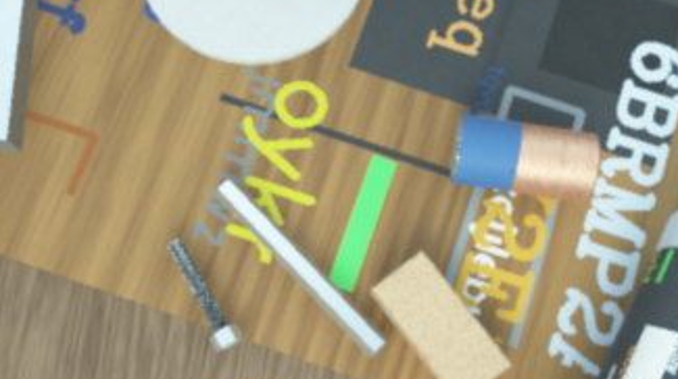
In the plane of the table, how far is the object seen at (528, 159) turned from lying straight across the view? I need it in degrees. 9
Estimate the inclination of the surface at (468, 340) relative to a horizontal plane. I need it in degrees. 0
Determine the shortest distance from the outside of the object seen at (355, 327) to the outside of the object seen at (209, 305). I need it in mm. 20
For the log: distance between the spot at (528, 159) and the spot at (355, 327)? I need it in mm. 86
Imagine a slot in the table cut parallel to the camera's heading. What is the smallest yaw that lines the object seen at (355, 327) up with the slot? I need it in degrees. 43
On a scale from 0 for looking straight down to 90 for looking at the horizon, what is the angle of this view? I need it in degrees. 15
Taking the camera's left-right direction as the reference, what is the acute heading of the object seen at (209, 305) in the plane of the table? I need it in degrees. 60
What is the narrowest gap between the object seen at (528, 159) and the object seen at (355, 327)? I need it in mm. 57
